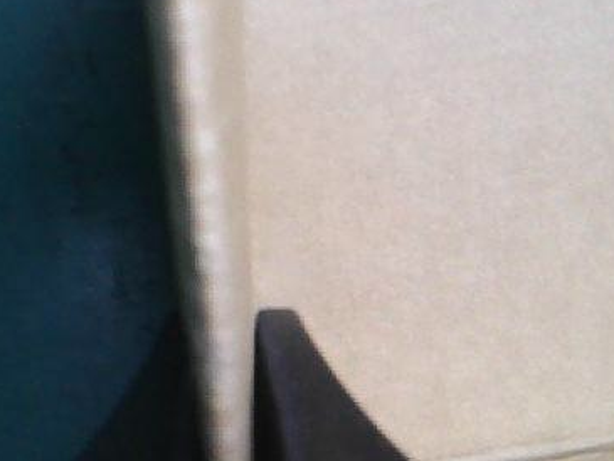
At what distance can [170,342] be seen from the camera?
10.6 centimetres

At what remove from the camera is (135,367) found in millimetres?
187

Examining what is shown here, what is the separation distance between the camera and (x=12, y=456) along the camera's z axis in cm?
18.8

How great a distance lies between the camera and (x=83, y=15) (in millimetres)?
157

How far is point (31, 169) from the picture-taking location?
16.7 centimetres

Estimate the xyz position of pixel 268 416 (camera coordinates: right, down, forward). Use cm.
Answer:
(-0.4, 2.0, 9.3)

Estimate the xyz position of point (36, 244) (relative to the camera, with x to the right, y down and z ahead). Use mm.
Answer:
(-57, 3, 173)

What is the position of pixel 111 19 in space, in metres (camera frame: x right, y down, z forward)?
(-0.038, -0.042, 0.159)

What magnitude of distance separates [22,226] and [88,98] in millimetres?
31

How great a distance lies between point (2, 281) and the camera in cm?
17.3

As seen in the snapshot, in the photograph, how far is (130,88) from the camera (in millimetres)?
165

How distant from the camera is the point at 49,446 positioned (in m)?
0.189

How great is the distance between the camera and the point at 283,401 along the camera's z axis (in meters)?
0.092

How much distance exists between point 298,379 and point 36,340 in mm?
101
